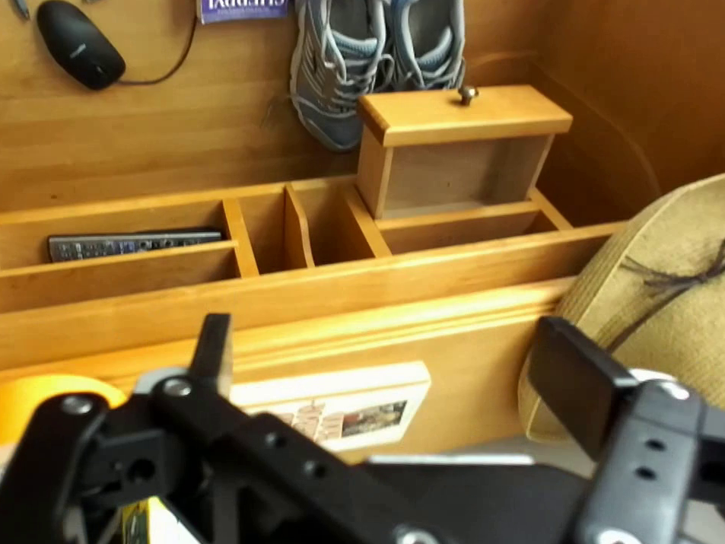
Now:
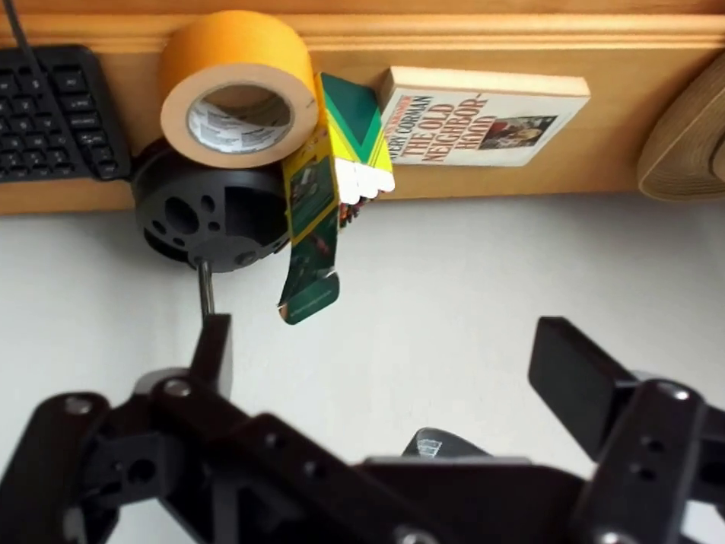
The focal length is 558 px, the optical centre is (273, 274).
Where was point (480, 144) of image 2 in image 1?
[341, 434]
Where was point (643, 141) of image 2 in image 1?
[515, 395]
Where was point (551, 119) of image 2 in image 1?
[403, 403]
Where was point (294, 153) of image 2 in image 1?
hidden
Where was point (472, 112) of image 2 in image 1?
[316, 414]
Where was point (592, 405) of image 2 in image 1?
on the gripper
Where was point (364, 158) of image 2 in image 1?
hidden
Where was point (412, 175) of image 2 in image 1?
hidden
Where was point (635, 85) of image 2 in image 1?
[477, 357]
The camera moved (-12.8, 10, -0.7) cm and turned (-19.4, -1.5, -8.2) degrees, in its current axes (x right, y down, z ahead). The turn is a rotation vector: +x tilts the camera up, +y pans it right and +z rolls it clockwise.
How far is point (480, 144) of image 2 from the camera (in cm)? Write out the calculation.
Same point in image 1: (341, 434)
Lens distortion: small
Corrected for the turn = (341, 434) rotated by (19.4, 1.5, 8.2) degrees = (344, 250)
Disparity in x = 344 - 480 = -136 px
Pixels from centre = 344 - 273 = 71 px
Depth = (focal length * move right - pixels from centre * move ahead) / disparity = (558 * (-12.8) - 71 * (-0.7)) / (-136) = (-7142.4 - (-49.7)) / (-136) = -7092.7 / (-136) = 52.2 cm
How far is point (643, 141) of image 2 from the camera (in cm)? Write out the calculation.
Same point in image 1: (515, 395)
Lens distortion: small
Corrected for the turn = (515, 395) rotated by (19.4, 1.5, 8.2) degrees = (520, 239)
Disparity in x = 520 - 643 = -123 px
Pixels from centre = 520 - 273 = 247 px
Depth = (focal length * move right - pixels from centre * move ahead) / disparity = (558 * (-12.8) - 247 * (-0.7)) / (-123) = (-7142.4 - (-172.9)) / (-123) = -6969.5 / (-123) = 56.7 cm
